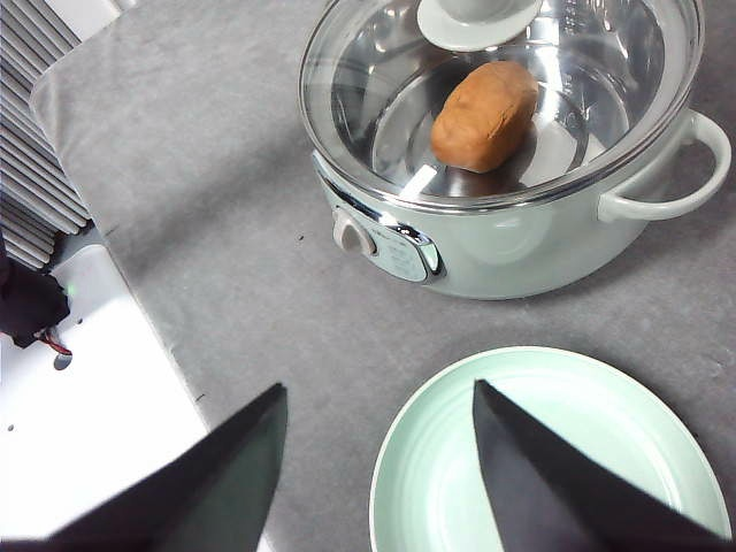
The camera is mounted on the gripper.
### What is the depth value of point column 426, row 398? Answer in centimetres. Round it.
35 centimetres

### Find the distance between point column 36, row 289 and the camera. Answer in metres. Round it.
0.50 metres

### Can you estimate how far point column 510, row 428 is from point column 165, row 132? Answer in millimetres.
575 millimetres

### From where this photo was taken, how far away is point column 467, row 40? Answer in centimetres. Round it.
29 centimetres

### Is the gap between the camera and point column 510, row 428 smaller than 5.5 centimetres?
no

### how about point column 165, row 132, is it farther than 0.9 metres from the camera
no

